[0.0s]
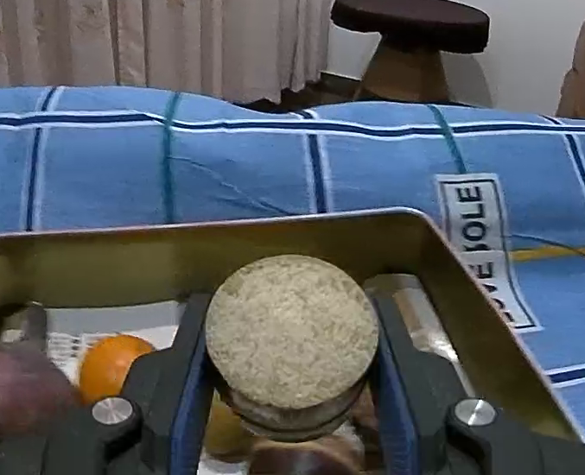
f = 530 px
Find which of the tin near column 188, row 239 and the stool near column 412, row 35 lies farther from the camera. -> the stool
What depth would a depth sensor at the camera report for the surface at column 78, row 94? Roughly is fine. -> 28cm
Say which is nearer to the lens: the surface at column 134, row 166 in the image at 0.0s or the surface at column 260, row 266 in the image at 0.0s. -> the surface at column 260, row 266 in the image at 0.0s
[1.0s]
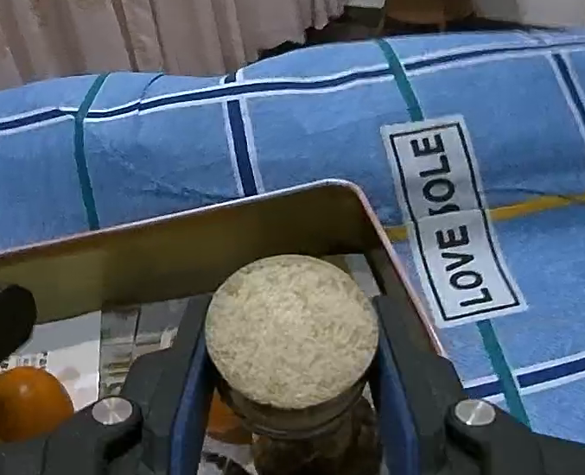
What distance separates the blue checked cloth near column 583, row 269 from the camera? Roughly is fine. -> 20cm
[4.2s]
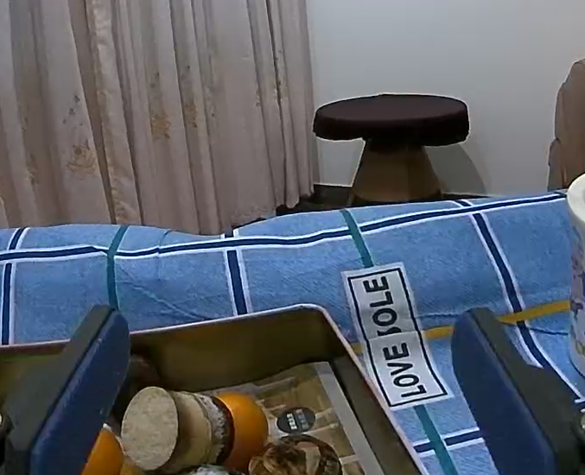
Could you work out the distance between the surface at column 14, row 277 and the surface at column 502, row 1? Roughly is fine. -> 230cm
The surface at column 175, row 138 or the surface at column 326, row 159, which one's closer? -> the surface at column 175, row 138
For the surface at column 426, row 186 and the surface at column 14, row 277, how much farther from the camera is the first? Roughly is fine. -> 174cm
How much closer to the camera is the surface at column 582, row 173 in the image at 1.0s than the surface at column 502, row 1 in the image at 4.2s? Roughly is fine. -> 182cm
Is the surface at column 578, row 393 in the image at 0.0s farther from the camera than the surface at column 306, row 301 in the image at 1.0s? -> yes
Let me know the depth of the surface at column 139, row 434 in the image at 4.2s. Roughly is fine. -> 19cm
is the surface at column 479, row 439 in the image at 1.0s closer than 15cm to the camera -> yes
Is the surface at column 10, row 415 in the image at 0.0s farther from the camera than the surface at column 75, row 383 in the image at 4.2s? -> yes
